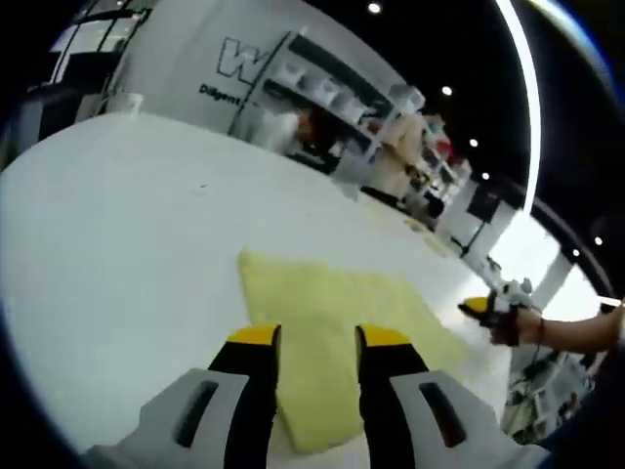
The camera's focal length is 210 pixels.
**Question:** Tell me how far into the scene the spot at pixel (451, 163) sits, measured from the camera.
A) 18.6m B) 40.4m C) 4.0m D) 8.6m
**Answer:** C)

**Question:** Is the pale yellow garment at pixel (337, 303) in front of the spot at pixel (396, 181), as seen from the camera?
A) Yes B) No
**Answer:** A)

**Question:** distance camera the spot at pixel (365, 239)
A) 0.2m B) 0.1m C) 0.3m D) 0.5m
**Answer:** D)

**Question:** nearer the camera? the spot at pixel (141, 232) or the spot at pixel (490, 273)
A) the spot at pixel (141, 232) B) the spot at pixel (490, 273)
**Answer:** A)

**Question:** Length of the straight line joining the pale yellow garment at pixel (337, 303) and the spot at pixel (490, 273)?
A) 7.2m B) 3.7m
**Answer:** B)

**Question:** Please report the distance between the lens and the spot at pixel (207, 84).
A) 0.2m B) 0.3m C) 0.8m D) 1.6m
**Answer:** D)

